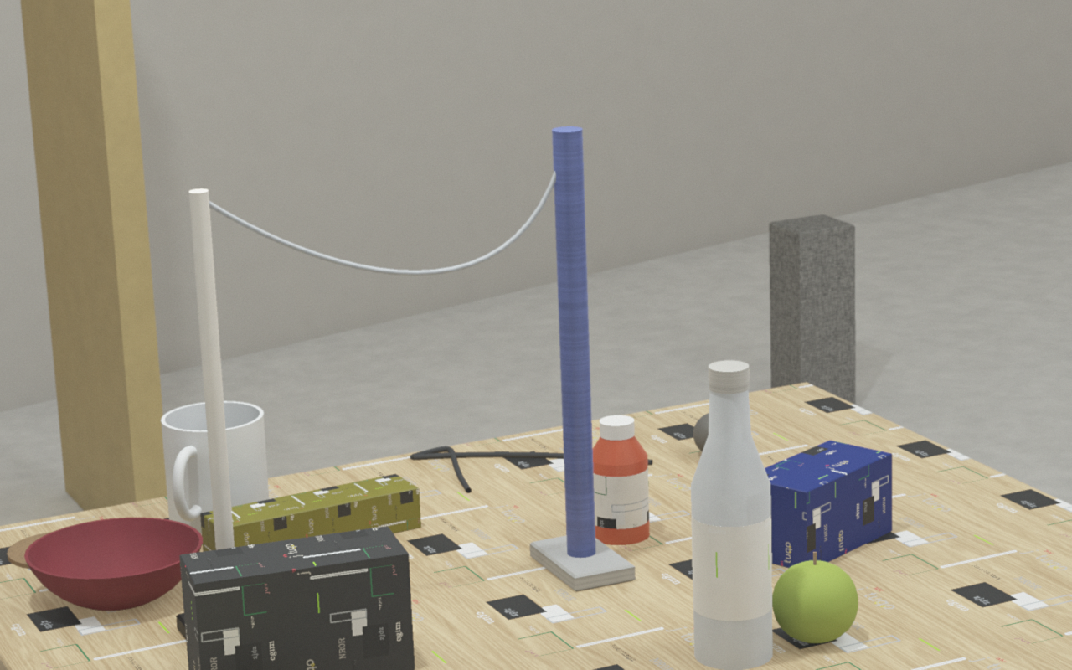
What's the camera depth reading for the box near (301, 605)?
Answer: About 1.87 metres.
Along the viewing direction, how far away is the bottle near (731, 533)?
Answer: About 1.86 metres.
Taking 4 metres as the threshold, is the mug near (195, 459) beyond it from the camera? Yes or no?
Answer: No.
What's the 3D distance the spot at pixel (770, 581) to the bottle near (731, 533)?
Answer: About 0.06 metres.
Camera distance of the spot at pixel (626, 420)?
Answer: About 2.15 metres.
The spot at pixel (407, 635) — depth?
Answer: About 1.90 metres.
At what distance from the camera does the spot at pixel (334, 555) appear?
Answer: About 1.88 metres.
Camera-to-spot at pixel (906, 501) range?
Answer: About 2.24 metres.
